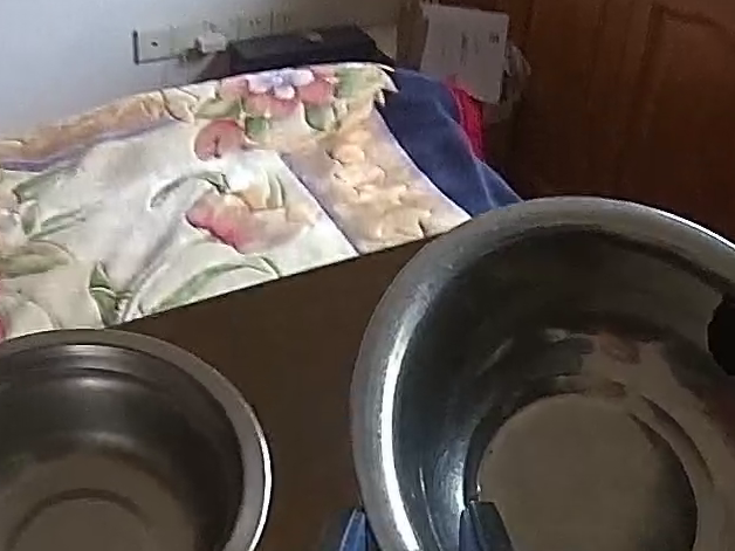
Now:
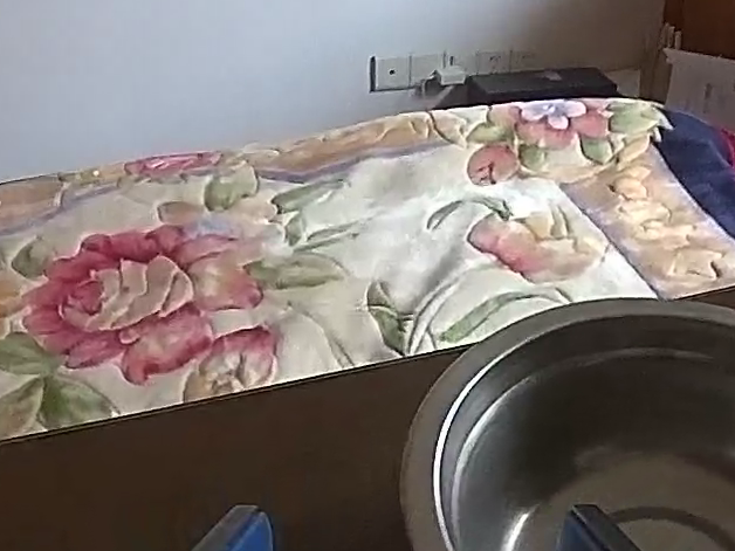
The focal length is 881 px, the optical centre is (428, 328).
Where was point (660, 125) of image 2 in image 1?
[385, 88]
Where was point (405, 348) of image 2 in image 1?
[116, 323]
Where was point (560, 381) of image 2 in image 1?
out of view
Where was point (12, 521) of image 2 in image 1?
out of view
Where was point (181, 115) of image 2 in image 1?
out of view
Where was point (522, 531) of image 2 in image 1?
out of view
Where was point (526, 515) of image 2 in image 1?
out of view
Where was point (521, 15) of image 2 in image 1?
out of view
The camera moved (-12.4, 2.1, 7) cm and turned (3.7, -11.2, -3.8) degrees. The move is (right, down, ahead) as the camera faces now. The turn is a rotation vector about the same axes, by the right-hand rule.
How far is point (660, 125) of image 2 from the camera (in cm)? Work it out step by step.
Same point in image 1: (385, 88)
Lens distortion: too large to triangulate
Depth by eye ≈ 118.9 cm
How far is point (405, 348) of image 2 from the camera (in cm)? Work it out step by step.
Same point in image 1: (116, 323)
Lens distortion: too large to triangulate
Depth by eye ≈ 85.8 cm
